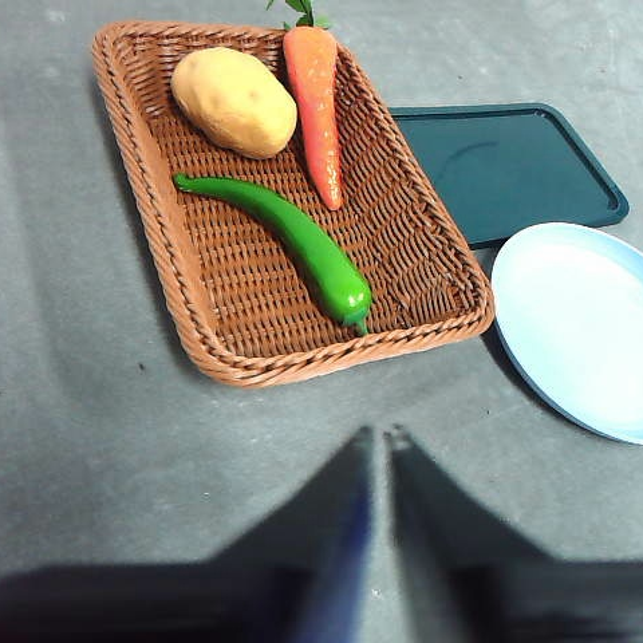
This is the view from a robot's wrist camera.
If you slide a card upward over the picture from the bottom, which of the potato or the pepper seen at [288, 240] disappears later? the potato
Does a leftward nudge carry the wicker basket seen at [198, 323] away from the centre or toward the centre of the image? away from the centre
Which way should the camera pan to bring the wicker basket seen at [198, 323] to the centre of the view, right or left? left
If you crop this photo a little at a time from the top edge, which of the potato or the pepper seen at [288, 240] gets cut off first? the potato
